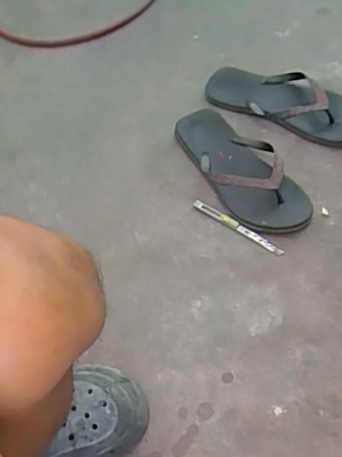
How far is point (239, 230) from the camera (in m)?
0.748
